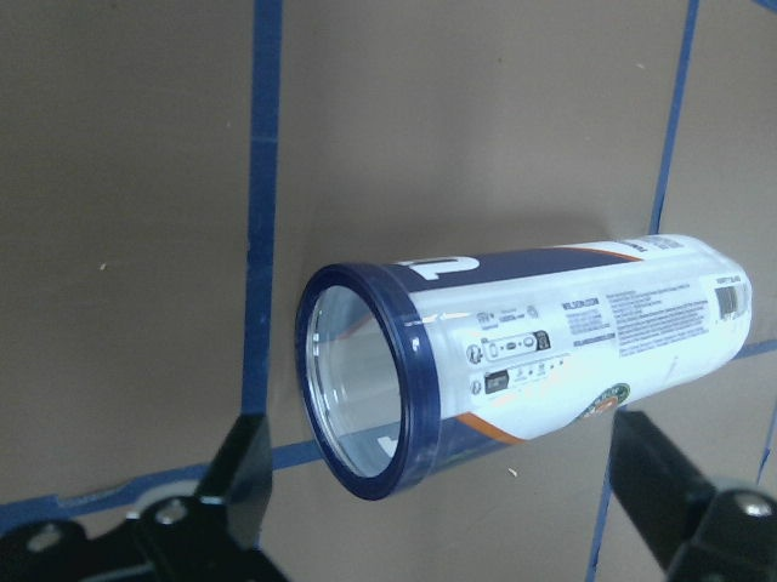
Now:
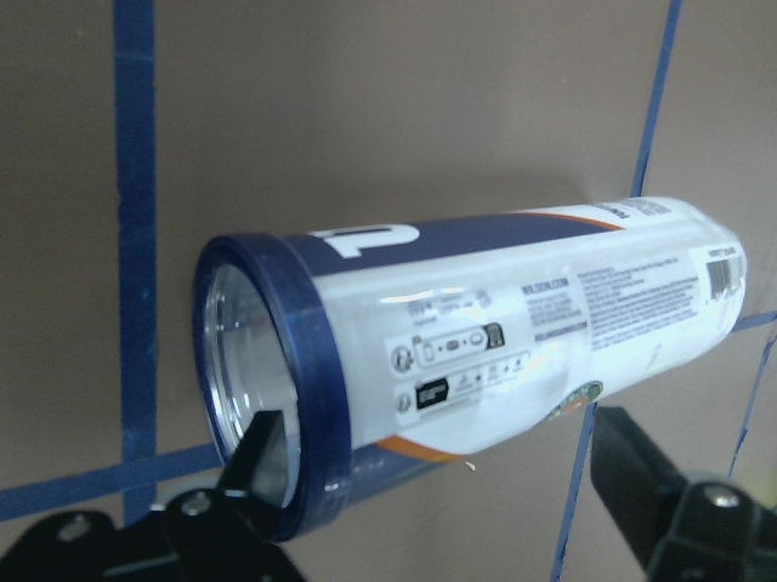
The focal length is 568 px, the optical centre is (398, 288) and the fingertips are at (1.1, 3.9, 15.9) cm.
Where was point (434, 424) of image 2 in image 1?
[498, 406]
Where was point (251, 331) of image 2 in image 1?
[339, 343]
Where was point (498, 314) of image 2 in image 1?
[544, 324]
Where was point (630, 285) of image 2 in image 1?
[650, 305]
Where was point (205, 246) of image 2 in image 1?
[313, 277]
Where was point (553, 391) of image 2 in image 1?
[588, 388]
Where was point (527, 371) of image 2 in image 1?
[568, 370]
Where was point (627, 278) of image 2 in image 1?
[646, 299]
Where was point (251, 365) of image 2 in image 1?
[338, 368]
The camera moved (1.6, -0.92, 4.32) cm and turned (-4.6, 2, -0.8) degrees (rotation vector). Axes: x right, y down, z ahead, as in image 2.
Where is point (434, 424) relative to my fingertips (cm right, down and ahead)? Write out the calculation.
Same point in image 1: (498, 406)
Lens distortion: small
Without the rotation = (498, 406) rotated by (4.6, -2, 0.8) degrees = (475, 360)
Parallax in y = 360 - 424 = -64 px
Pixels from centre = 360 - 288 = 72 px
Depth = (focal length * move down - pixels from centre * move ahead) / parallax = (568 * (-0.92) - 72 * 4.32) / (-64) = (-522.56 - 311.04) / (-64) = -833.6 / (-64) = 13.0 cm
Right of the camera = (x - centre x) * depth / focal length = (434 - 398) * 13.0 / 568 = 0.8 cm
Down from the camera = (y - centre y) * depth / focal length = (424 - 288) * 13.0 / 568 = 3.1 cm
From the fingertips = (right, down, depth) - fingertips = (0.8, 3.1, 13.0) - (1.1, 3.9, 15.9) = (-0.3, -0.8, -2.9) cm
Would closing now pinch that exact spot? maybe
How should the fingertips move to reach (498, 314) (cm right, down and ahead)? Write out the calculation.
Same point in image 1: (544, 324)
Lens distortion: small
Without the rotation = (544, 324) rotated by (4.6, -2, 0.8) degrees = (523, 280)
Parallax in y = 280 - 314 = -34 px
Pixels from centre = 280 - 288 = -8 px
Depth = (focal length * move down - pixels from centre * move ahead) / parallax = (568 * (-0.92) - (-8) * 4.32) / (-34) = (-522.56 - (-34.56)) / (-34) = -488 / (-34) = 14.4 cm
Right of the camera = (x - centre x) * depth / focal length = (498 - 398) * 14.4 / 568 = 2.5 cm
Down from the camera = (y - centre y) * depth / focal length = (314 - 288) * 14.4 / 568 = 0.7 cm
From the fingertips = (right, down, depth) - fingertips = (2.5, 0.7, 14.4) - (1.1, 3.9, 15.9) = (1.4, -3.2, -1.5) cm
Would closing now pinch that exact spot? no
